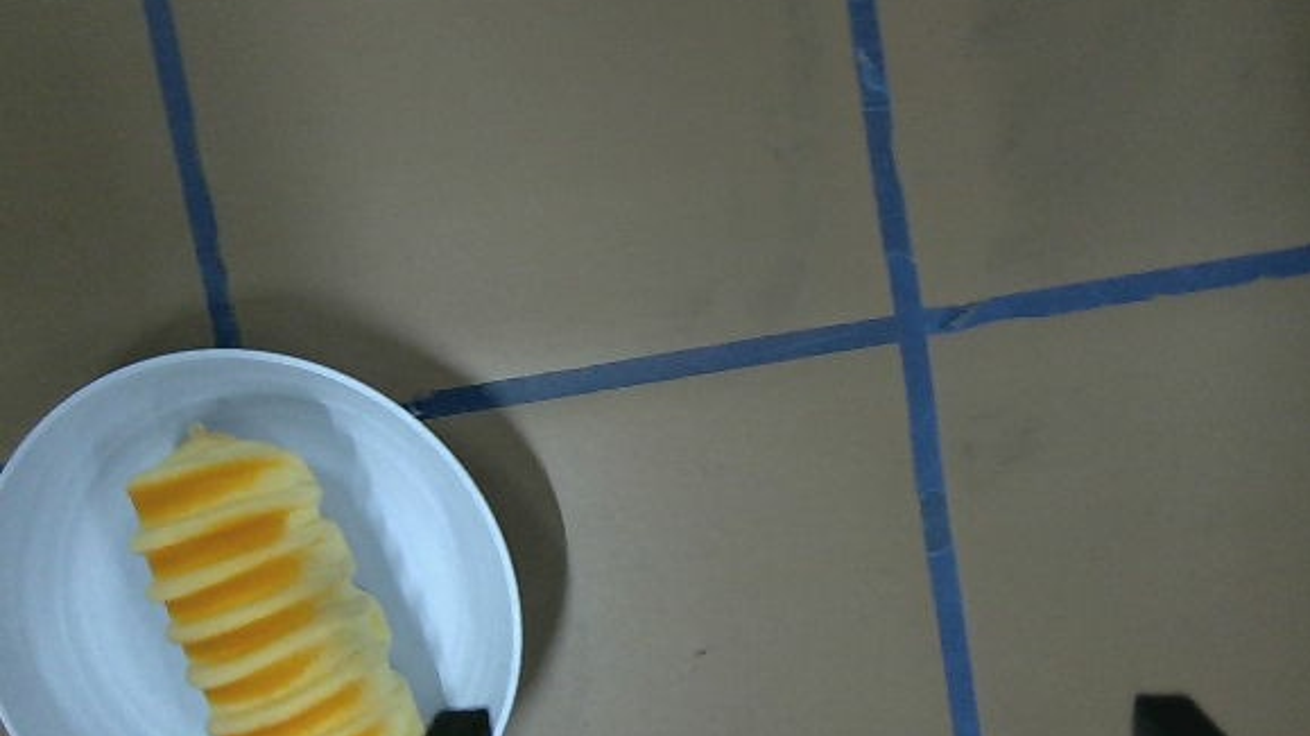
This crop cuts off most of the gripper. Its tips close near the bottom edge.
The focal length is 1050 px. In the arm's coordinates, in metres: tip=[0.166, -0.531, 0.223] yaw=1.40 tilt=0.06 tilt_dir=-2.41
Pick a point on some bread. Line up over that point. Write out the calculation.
Bread: pixel (261, 642)
Spot straight below the gripper: (792, 459)
Error right in the picture ≈ -0.179 m
Error up in the picture ≈ -0.052 m
Picture right, in the arm's axes = (cos(yaw), sin(yaw)) = (cos(1.40), sin(1.40)) = (0.170, 0.985)
Picture up, in the arm's axes = (-sin(yaw), cos(yaw)) = (-0.985, 0.170)
Move = error right × picture right + error up × picture up = -0.179 × (0.170, 0.985) + (-0.052) × (-0.985, 0.170) = (0.021, -0.185) m
Goal = tip + move = (0.166, -0.531) + (0.021, -0.185) = (0.187, -0.716) m
Distance to move = √(0.021² + (-0.185)²) = 0.186 m
Lined up before moving (within 0.02 m)? 0.186 ≥ 0.02, so no
